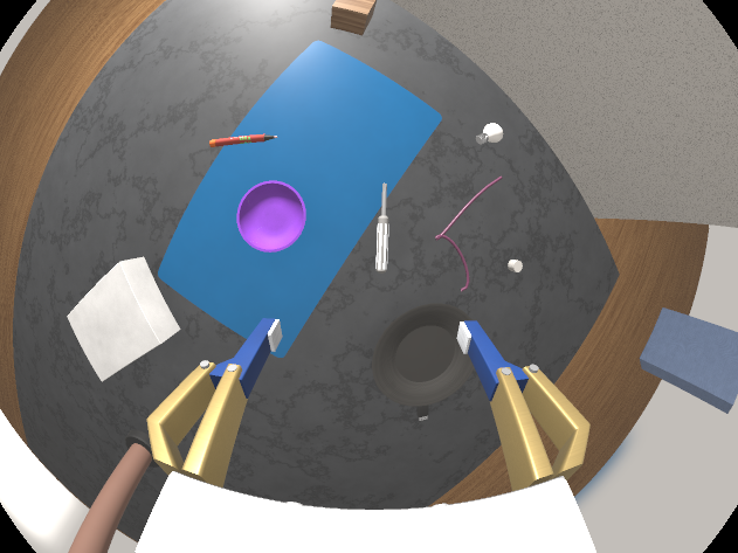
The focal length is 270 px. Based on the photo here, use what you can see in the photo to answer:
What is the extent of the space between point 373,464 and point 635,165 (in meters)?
0.83

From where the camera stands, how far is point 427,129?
12.67 inches

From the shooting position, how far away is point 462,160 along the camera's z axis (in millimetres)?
337

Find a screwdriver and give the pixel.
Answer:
(383, 235)

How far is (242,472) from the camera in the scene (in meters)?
0.37

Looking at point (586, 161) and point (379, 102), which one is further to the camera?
point (586, 161)

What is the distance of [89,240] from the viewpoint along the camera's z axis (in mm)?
263

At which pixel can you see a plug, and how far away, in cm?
[422,412], 38.5 cm

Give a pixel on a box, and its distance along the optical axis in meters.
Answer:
(122,318), 0.243 meters

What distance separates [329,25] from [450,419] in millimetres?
664

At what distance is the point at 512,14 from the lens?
28.7 cm

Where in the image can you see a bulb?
(490, 133)

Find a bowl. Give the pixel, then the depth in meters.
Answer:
(271, 216), 0.308 meters

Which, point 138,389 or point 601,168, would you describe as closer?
point 138,389

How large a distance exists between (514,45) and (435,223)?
1.538ft

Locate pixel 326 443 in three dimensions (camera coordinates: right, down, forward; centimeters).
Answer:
(-6.9, 27.3, 37.9)

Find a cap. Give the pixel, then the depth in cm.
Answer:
(515, 265), 35.9 cm

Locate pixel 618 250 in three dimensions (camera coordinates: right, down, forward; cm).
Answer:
(176.5, -18.4, 132.6)

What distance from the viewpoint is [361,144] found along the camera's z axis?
31.3 cm

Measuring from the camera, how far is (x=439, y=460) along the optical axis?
0.42 meters

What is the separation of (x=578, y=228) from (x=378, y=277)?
1.279 feet

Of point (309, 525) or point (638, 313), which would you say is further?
point (638, 313)

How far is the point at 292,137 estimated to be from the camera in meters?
0.30
